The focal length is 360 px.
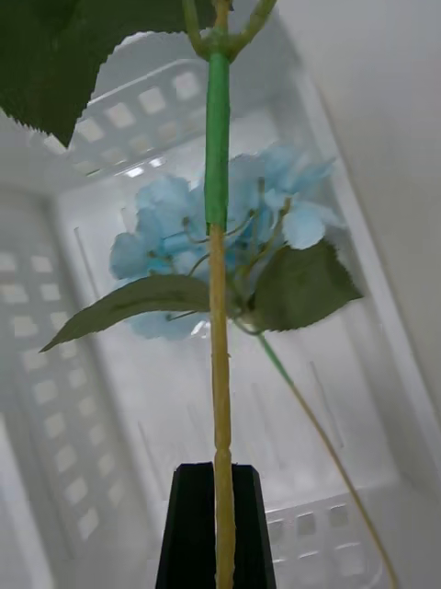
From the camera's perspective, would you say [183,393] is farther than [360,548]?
Yes

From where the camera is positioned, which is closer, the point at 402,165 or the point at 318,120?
the point at 318,120

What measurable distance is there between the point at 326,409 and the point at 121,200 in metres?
0.250

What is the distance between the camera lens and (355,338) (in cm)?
28.9

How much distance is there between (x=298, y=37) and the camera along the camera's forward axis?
0.983 ft

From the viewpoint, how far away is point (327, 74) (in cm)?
29.6

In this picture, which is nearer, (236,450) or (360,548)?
(360,548)

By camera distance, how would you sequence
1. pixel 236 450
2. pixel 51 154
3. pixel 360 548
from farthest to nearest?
pixel 236 450 → pixel 51 154 → pixel 360 548

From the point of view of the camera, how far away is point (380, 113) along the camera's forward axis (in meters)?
0.289

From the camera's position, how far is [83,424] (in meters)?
0.285

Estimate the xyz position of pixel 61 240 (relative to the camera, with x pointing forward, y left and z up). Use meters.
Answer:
(0.325, 0.143, 0.049)

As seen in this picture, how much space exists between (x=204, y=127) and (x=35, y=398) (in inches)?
9.54

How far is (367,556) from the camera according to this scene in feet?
0.748

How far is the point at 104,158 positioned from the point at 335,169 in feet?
0.599

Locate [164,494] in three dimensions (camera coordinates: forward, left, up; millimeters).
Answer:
(313, 47, -175)

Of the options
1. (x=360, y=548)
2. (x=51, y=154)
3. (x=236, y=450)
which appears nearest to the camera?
(x=360, y=548)

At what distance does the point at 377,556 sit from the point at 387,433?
8.7 centimetres

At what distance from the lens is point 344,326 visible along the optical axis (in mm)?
290

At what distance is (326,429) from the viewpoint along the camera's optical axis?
0.956 feet

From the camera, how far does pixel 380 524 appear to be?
24.8 cm

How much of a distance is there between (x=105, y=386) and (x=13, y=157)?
19.7 cm

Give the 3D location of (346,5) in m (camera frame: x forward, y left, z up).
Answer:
(0.292, -0.105, 0.237)

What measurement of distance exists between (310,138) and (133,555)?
0.363 metres
